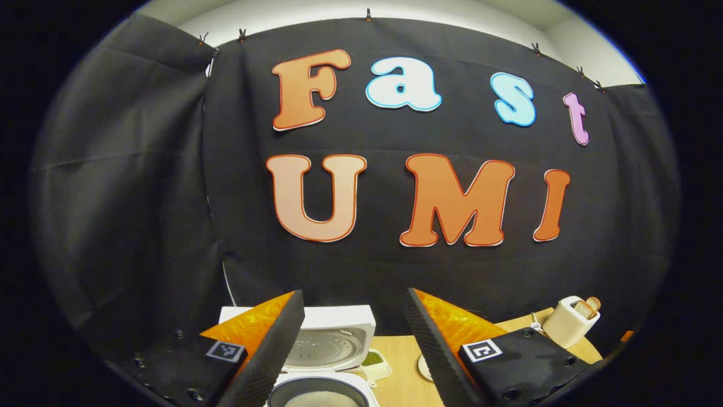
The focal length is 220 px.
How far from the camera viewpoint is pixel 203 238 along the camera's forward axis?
2.192 feet

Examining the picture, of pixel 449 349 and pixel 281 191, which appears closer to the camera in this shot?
pixel 449 349

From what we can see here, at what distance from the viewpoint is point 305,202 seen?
679 millimetres

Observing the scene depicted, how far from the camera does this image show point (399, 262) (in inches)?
26.68

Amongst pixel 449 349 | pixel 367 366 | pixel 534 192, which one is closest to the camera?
pixel 449 349

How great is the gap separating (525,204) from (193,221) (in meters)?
1.177

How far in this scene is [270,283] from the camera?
2.596ft

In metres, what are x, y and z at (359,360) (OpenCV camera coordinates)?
(0.000, 0.351, 0.324)

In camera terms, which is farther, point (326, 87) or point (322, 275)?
point (322, 275)

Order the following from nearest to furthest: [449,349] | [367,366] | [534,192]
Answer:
1. [449,349]
2. [367,366]
3. [534,192]

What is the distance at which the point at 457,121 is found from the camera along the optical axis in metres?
0.582

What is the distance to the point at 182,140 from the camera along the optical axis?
21.35 inches

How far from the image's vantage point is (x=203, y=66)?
21.62 inches

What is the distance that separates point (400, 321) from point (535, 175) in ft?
2.583

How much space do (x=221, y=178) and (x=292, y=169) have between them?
0.304 meters

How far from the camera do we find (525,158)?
0.575 metres

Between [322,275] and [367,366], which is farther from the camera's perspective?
[322,275]

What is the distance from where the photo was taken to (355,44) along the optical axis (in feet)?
1.855

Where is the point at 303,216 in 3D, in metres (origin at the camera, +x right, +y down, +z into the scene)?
(-0.189, 0.048, 0.689)

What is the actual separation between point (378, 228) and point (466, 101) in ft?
1.777

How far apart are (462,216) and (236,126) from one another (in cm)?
85.2

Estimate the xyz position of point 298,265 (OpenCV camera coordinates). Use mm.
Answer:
(-227, 253, 736)

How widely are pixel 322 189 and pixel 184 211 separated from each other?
509 millimetres
